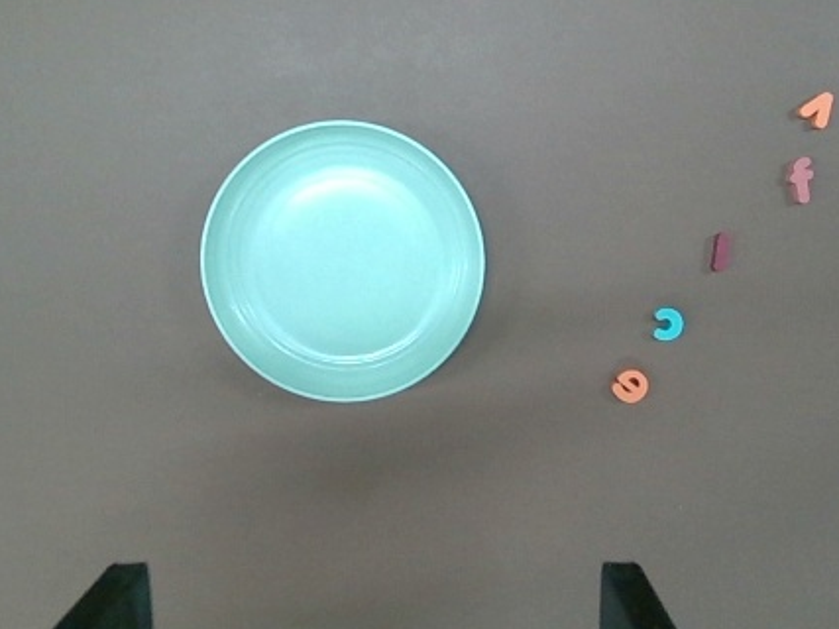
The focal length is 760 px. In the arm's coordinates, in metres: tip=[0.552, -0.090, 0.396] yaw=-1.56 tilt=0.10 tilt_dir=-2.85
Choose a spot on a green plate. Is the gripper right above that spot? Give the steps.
Green plate: pixel (342, 258)
Spot straight below the gripper: (397, 279)
Gap right in the picture ≈ -0.039 m
Gap up in the picture ≈ 0.016 m
Picture right, in the arm's axes = (cos(yaw), sin(yaw)) = (cos(-1.56), sin(-1.56)) = (0.011, -1.000)
Picture up, in the arm's axes = (-sin(yaw), cos(yaw)) = (1.000, 0.011)
Move = gap right × picture right + gap up × picture up = -0.039 × (0.011, -1.000) + 0.016 × (1.000, 0.011) = (0.016, 0.039) m
New position = tip + move = (0.552, -0.090) + (0.016, 0.039) = (0.568, -0.051) m
Distance to move = √(0.016² + 0.039²) = 0.042 m
Lined up (within 0.02 m)? 0.042 ≥ 0.02, so no
